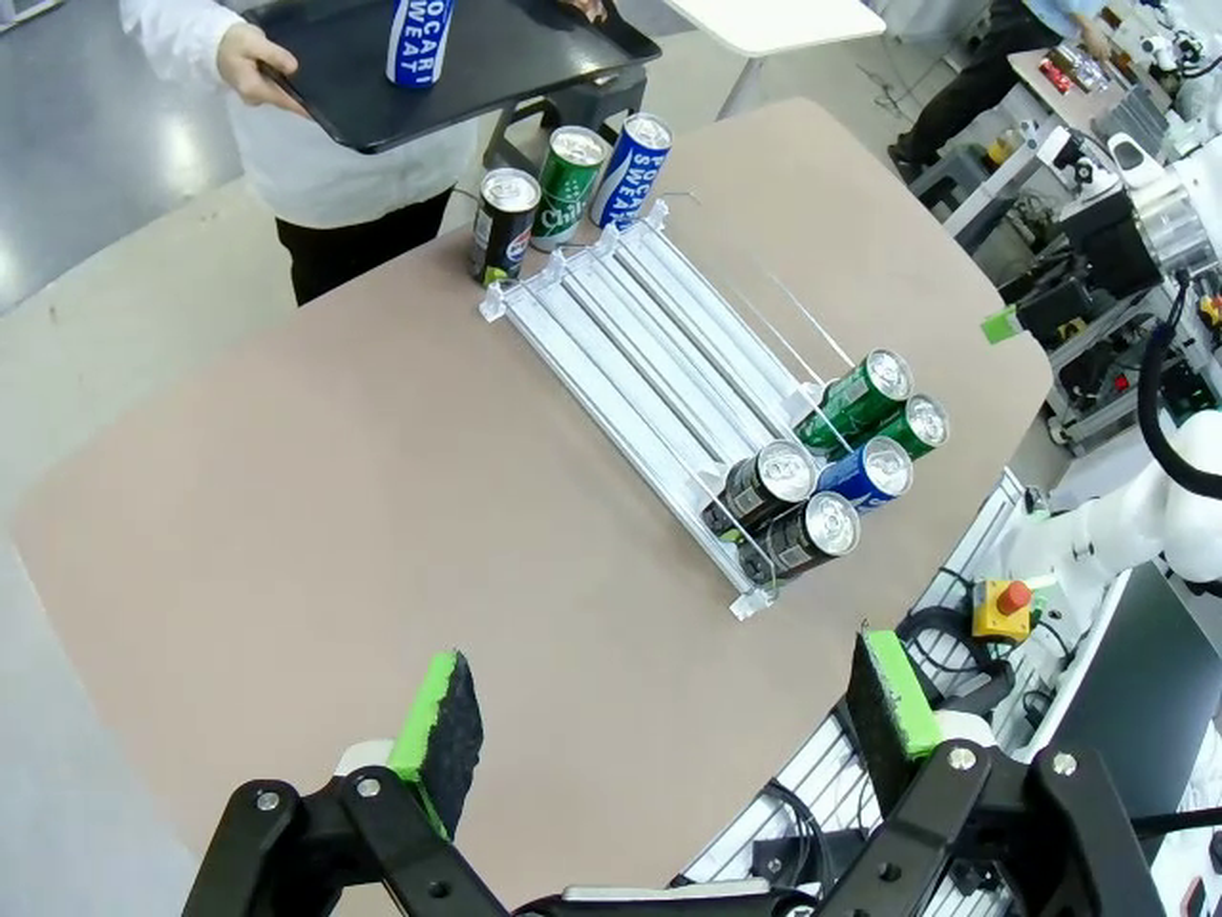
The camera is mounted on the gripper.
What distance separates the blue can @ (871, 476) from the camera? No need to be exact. 53 cm.
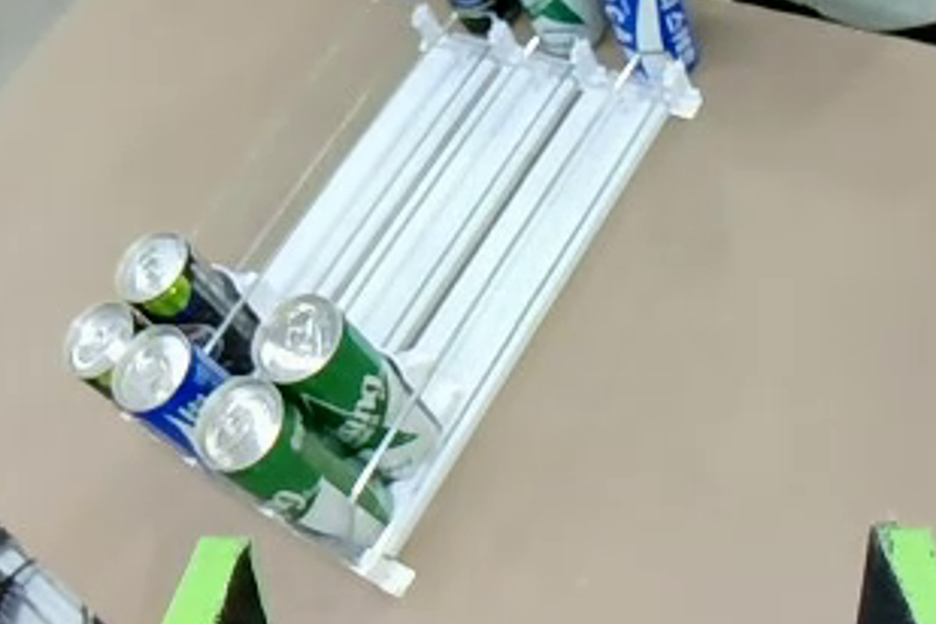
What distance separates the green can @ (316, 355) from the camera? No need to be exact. 53 cm.
